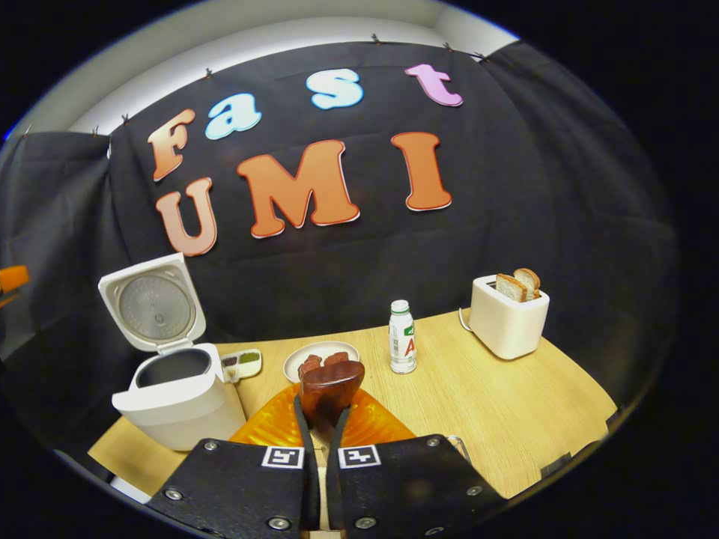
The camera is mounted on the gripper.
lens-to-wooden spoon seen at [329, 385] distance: 8.9 centimeters
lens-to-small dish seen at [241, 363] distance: 59.4 centimeters
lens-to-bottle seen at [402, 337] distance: 47.4 centimeters
